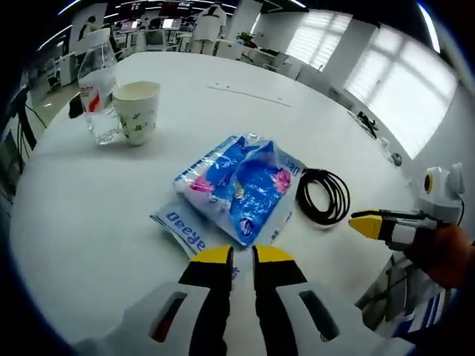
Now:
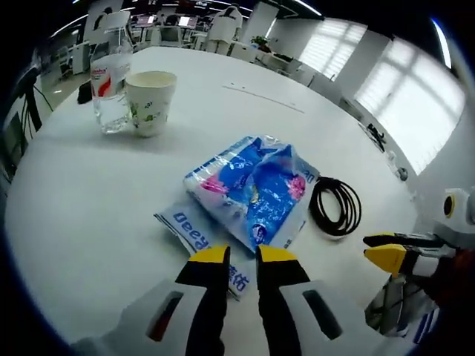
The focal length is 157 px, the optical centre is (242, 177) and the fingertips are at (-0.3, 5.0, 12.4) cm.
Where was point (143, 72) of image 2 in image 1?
[129, 83]
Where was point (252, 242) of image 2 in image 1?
[240, 235]
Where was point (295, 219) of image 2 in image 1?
[282, 211]
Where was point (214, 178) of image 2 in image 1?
[202, 178]
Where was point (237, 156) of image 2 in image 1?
[222, 156]
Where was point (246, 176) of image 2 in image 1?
[230, 174]
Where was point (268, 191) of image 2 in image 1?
[253, 187]
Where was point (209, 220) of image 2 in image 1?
[199, 217]
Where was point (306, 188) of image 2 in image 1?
[291, 180]
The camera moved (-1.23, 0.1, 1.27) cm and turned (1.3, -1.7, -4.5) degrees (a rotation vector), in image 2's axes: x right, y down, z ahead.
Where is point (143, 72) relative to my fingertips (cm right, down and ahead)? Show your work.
Match in image 1: (129, 83)
Lens distortion: too large to triangulate
Depth by eye: about 15.1 cm
Right of the camera: about -14.0 cm
Down from the camera: about -14.8 cm
From the fingertips = (right, down, depth) - fingertips = (-14.0, -14.8, 15.1) - (-0.3, 5.0, 12.4) = (-13.7, -19.8, 2.7) cm
Between the fingers? no
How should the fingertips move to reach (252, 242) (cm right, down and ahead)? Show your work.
Match in image 1: (240, 235)
Lens distortion: too large to triangulate
Depth by eye: about 13.8 cm
Right of the camera: about 1.0 cm
Down from the camera: about 6.2 cm
From the fingertips = (right, down, depth) - fingertips = (1.0, 6.2, 13.8) - (-0.3, 5.0, 12.4) = (1.3, 1.2, 1.4) cm
Between the fingers? maybe
